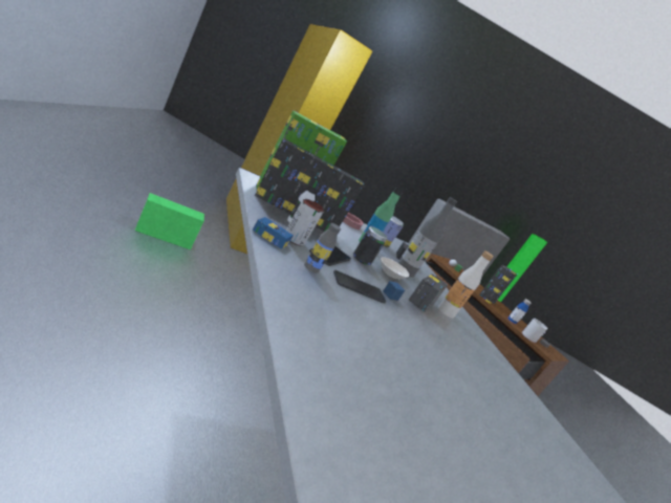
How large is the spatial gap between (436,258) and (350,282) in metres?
1.409

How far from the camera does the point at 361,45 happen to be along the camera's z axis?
2544 millimetres

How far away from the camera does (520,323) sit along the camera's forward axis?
2215 mm

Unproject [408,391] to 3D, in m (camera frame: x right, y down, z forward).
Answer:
(0.145, 0.279, 0.873)

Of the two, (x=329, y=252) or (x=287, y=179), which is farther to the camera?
(x=287, y=179)

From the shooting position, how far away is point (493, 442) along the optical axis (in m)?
0.872

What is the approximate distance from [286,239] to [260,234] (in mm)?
74

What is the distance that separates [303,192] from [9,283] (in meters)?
1.248

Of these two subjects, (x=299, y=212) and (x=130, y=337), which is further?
(x=130, y=337)

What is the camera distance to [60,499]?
1.171 m

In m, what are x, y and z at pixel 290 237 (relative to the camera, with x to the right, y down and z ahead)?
(-0.120, -0.038, 1.178)

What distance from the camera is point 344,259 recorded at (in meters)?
1.318

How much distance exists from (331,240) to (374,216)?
47.7 cm

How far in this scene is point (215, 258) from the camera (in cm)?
273.6

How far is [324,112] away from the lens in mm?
2677

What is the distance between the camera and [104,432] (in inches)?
54.87

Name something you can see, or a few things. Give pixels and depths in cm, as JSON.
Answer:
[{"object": "box", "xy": [273, 232], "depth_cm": 115.2}, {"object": "bottle", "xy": [384, 213], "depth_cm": 152.9}]
